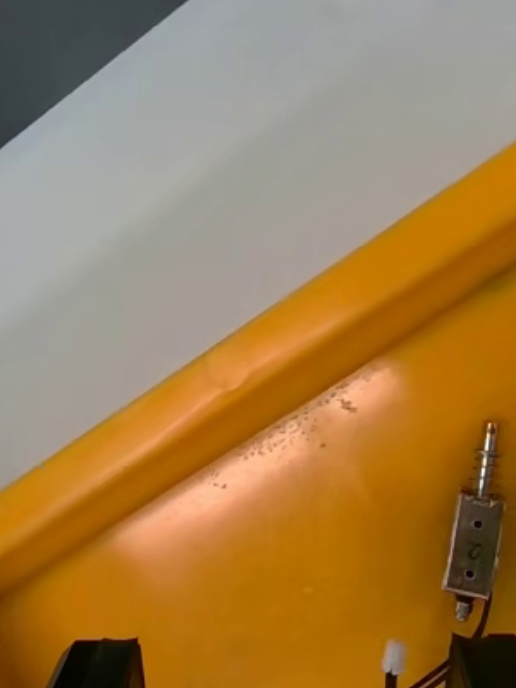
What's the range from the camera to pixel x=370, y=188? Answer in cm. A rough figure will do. 23 cm
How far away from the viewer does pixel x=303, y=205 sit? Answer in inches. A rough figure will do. 9 in
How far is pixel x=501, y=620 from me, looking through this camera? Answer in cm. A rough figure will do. 21 cm
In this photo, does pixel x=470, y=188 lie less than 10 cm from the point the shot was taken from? no
